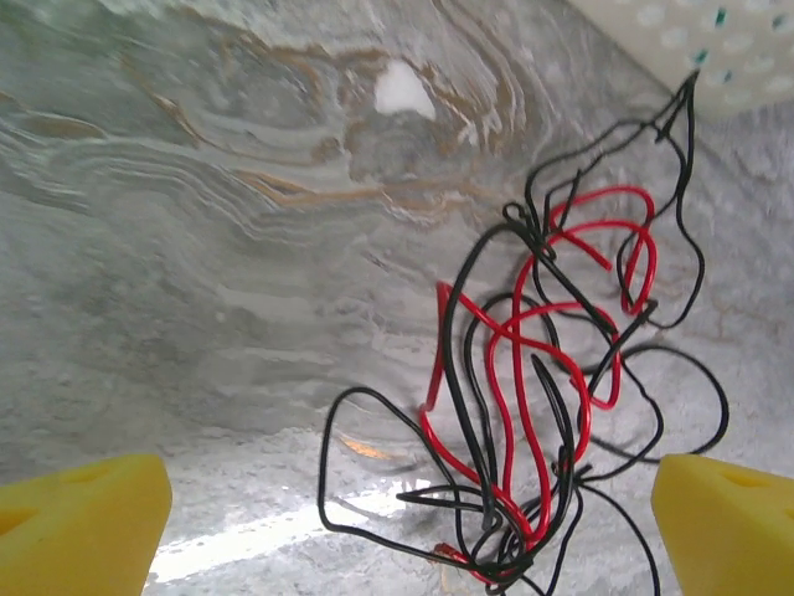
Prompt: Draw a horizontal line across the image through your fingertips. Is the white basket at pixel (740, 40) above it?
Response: Yes.

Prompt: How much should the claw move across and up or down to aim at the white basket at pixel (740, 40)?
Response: Right 4.7 inches; up 3.2 inches.

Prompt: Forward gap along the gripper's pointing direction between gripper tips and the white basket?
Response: Approximately 5.1 inches.

